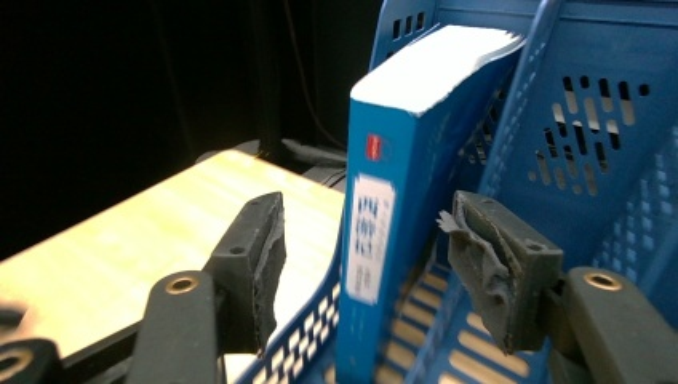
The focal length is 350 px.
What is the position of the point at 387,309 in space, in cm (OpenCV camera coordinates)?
(3.2, 7.8, 22.8)

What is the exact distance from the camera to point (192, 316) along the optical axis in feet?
0.191

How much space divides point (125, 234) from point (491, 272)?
18.28 inches

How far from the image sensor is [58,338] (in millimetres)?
316

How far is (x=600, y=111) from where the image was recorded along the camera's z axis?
243 millimetres

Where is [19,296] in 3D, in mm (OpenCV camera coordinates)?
(-326, 108, 354)

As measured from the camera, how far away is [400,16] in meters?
0.235

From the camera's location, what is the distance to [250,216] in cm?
8.5

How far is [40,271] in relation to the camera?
38.3 cm

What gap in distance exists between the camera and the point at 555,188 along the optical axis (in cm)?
28.7

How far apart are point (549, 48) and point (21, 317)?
1.668ft

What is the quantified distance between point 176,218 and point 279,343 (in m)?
0.286

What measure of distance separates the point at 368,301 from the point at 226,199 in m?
0.341

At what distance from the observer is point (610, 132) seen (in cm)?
24.6

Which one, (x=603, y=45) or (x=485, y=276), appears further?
(x=603, y=45)

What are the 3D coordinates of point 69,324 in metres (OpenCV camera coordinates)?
(-0.256, 0.126, 0.328)

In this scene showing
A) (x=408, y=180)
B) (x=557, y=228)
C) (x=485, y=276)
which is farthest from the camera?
(x=557, y=228)

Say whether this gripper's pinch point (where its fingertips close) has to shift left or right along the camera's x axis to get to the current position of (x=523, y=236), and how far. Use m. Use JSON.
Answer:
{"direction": "right", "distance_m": 0.032}

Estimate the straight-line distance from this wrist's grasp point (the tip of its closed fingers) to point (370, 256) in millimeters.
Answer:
87

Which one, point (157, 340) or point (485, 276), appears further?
point (485, 276)

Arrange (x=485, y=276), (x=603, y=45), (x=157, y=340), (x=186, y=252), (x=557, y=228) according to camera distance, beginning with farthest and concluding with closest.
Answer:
1. (x=186, y=252)
2. (x=557, y=228)
3. (x=603, y=45)
4. (x=485, y=276)
5. (x=157, y=340)

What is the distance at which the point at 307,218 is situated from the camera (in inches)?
18.56

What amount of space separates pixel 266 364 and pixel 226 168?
391 mm

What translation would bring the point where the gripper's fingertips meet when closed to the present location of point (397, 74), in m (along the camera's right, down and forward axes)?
(0.022, -0.068, 0.069)

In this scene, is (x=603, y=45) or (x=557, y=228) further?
(x=557, y=228)

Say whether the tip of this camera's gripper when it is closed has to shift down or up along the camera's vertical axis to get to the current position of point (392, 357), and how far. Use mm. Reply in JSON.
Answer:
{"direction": "down", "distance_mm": 139}

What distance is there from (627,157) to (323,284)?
9.42 inches
